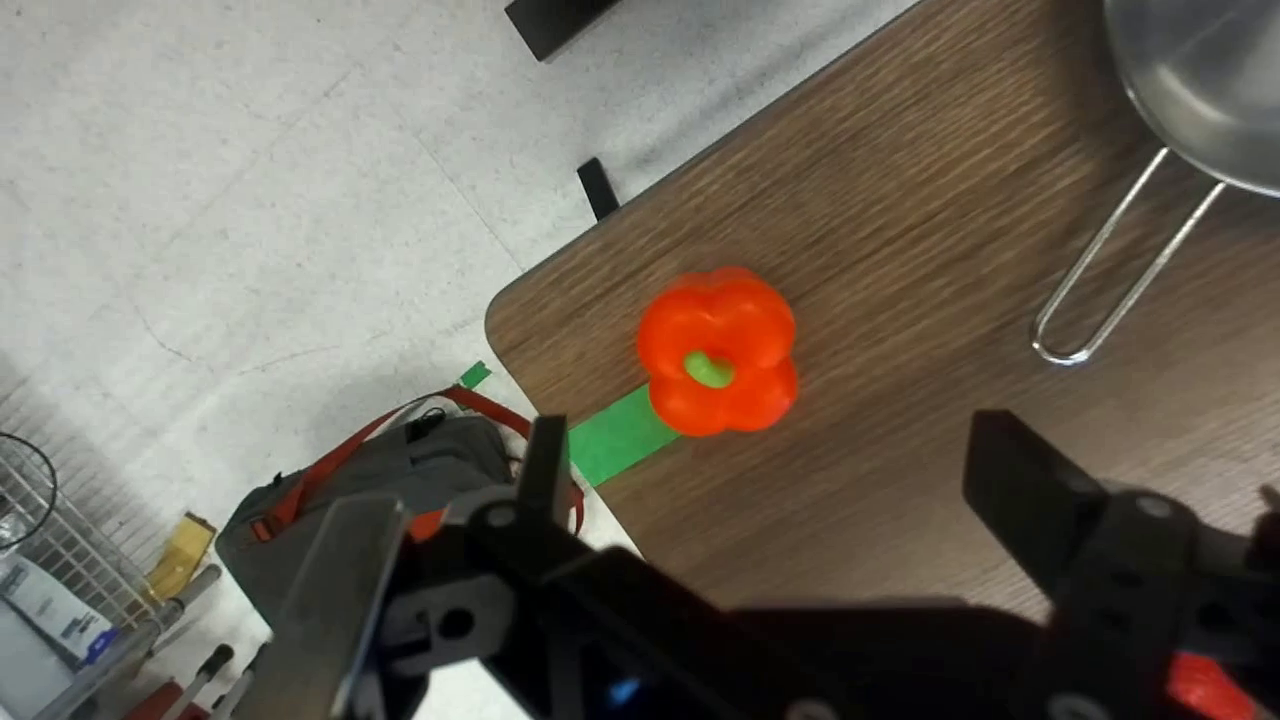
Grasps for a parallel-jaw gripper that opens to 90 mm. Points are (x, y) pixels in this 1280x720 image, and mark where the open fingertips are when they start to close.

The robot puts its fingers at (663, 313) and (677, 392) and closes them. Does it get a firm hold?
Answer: No

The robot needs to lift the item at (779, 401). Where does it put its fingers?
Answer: [[610, 359], [825, 335]]

